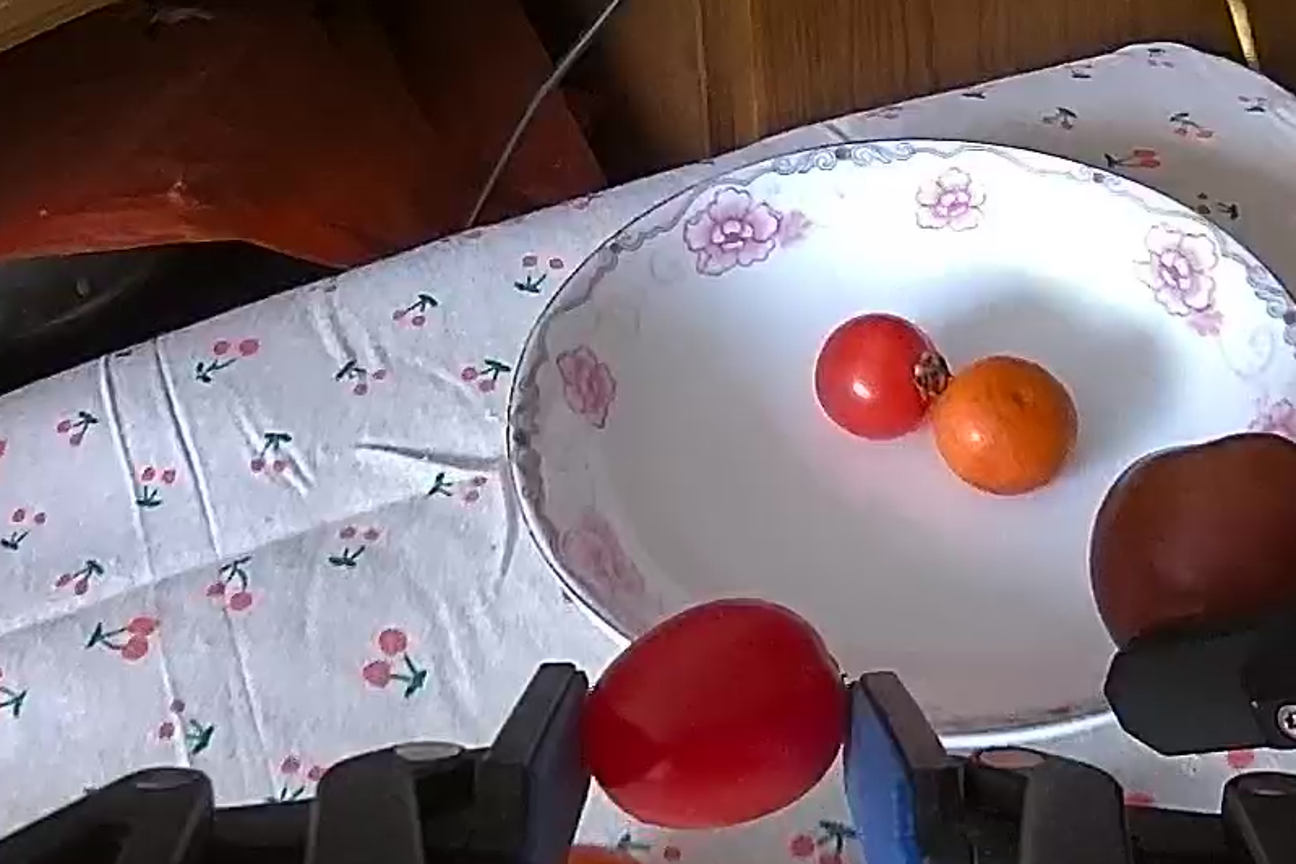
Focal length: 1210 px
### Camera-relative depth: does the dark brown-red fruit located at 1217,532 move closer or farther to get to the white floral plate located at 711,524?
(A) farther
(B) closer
(A) farther

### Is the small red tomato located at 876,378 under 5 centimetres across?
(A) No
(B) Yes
(B) Yes

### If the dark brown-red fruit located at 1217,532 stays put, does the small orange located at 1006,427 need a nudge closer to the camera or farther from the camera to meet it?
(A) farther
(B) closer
(B) closer

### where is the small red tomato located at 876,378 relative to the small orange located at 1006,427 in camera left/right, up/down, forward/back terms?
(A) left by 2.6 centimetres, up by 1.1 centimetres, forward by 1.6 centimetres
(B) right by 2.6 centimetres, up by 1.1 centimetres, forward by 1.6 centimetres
(A) left by 2.6 centimetres, up by 1.1 centimetres, forward by 1.6 centimetres

